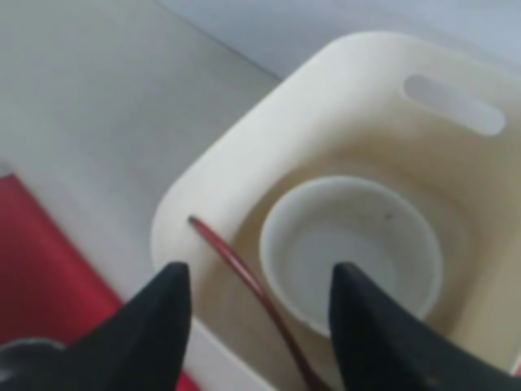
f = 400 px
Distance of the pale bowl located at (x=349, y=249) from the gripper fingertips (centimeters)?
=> approximately 23.4 centimeters
